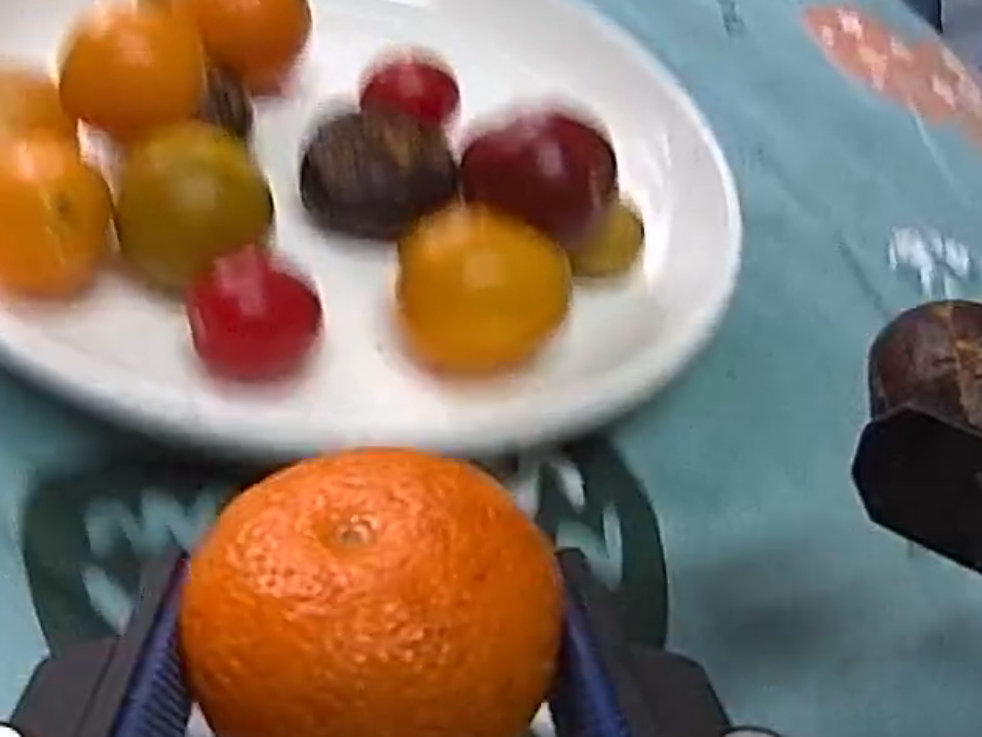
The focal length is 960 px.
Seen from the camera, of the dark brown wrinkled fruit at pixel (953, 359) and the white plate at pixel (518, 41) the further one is the white plate.
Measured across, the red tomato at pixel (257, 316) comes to 3 cm.
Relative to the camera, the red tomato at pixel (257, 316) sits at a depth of 21 cm.
